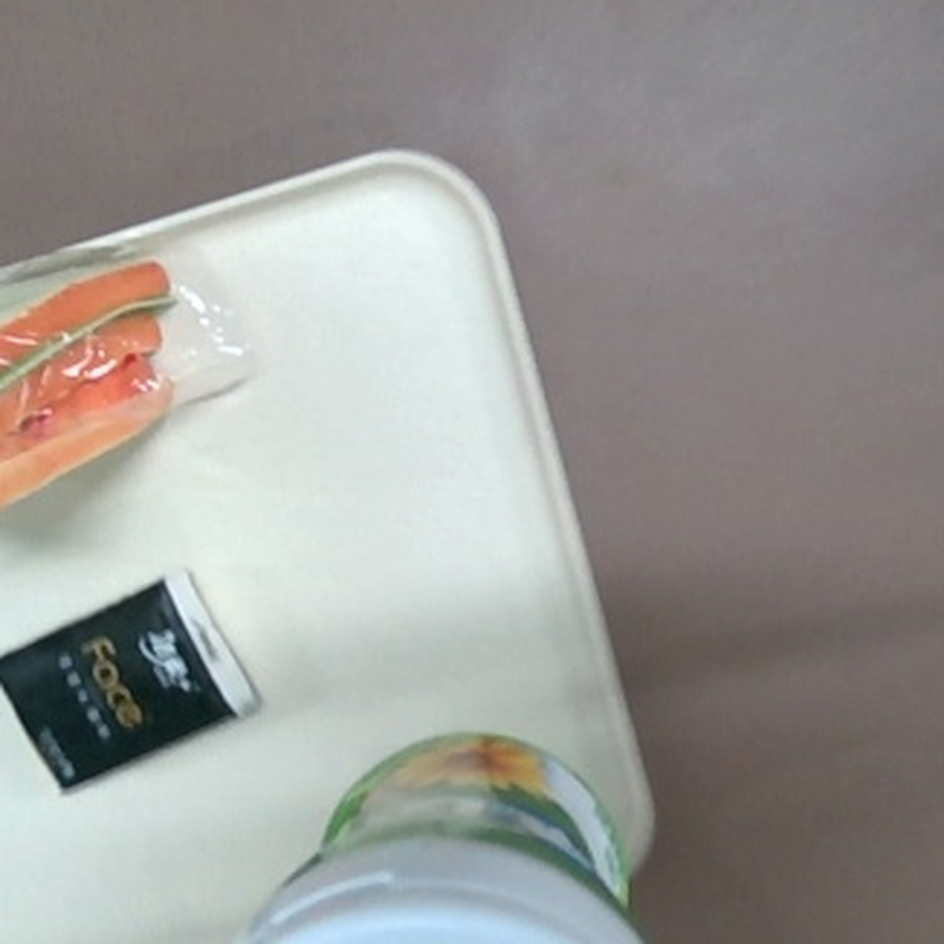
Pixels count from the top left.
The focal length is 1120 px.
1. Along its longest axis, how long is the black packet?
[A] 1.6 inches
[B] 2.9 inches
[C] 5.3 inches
B
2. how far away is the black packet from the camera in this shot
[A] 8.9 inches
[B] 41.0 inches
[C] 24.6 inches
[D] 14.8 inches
D
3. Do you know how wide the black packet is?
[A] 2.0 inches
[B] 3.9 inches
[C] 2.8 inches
A
